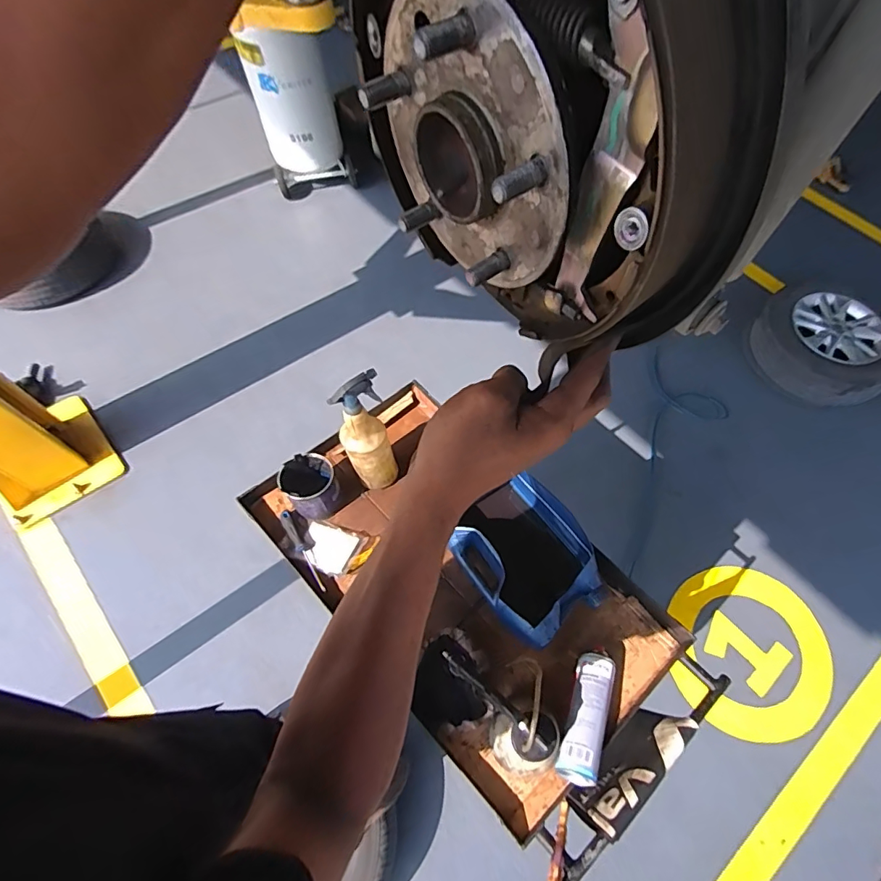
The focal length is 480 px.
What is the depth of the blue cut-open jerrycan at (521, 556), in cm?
91.2
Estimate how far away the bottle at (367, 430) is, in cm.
88.9
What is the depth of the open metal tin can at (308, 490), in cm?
94.8
